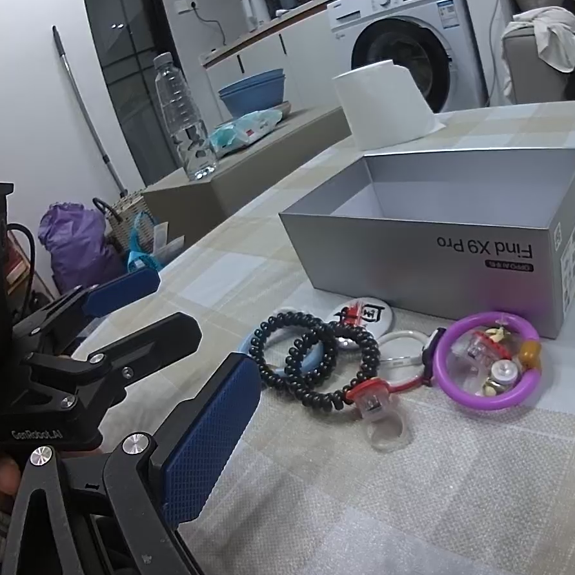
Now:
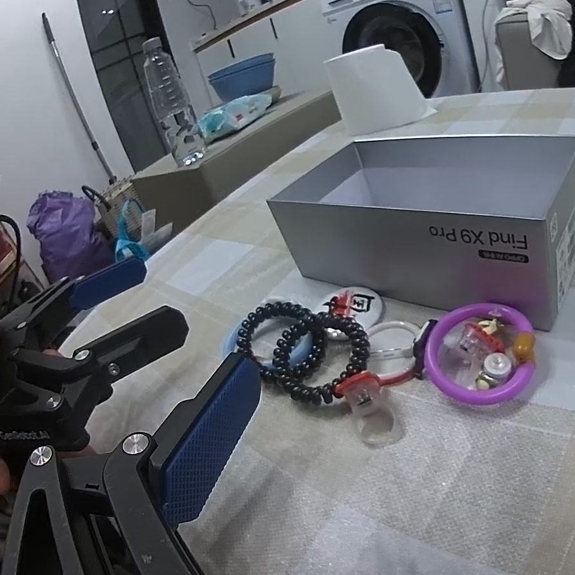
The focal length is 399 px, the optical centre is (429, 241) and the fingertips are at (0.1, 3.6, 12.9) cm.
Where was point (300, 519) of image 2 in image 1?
[309, 522]
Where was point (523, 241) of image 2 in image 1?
[528, 251]
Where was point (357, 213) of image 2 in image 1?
[367, 225]
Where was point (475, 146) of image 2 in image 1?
[483, 160]
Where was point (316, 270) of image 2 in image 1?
[327, 282]
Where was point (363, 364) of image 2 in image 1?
[373, 372]
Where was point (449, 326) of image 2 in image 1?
[457, 334]
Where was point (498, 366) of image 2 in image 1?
[505, 372]
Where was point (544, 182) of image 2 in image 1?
[549, 193]
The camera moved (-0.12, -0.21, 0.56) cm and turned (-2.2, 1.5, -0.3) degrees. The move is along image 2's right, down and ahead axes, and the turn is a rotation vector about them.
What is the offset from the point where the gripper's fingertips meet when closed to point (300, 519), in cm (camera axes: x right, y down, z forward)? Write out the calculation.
Match in image 1: (309, 522)
Lens distortion: significant, but it mostly cancels in the depth
With the camera's turn undone = (309, 522) rotated by (2.2, -1.5, 0.3) degrees = (299, 501)
Shift in y = 501 - 519 = -18 px
Pixels from centre = 501 - 241 = 260 px
Depth = (focal length * move down - pixels from centre * move ahead) / shift = (399 * (-0.21) - 260 * 0.56) / (-18) = (-83.79 - 145.6) / (-18) = -229.39 / (-18) = 12.7 cm
Right of the camera: about -5.3 cm
Down from the camera: about 11.3 cm
From the fingertips = (right, down, depth) - fingertips = (-5.3, 11.3, 12.7) - (0.1, 3.6, 12.9) = (-5.4, 7.7, -0.2) cm
Between the fingers? no
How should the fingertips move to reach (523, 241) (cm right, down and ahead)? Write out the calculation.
Match in image 1: (528, 251)
Lens distortion: small
With the camera's turn undone = (528, 251) rotated by (2.2, -1.5, 0.3) degrees = (517, 236)
Shift in x = 517 - 523 = -6 px, too small to triangulate
Depth by eye: about 16.7 cm
Right of the camera = (x - centre x) * depth / focal length = (523 - 429) * 16.7 / 399 = 3.9 cm
Down from the camera = (y - centre y) * depth / focal length = (241 - 241) * 16.7 / 399 = 0.0 cm
From the fingertips = (right, down, depth) - fingertips = (3.9, 0.0, 16.7) - (0.1, 3.6, 12.9) = (3.8, -3.6, 3.8) cm
Between the fingers? no
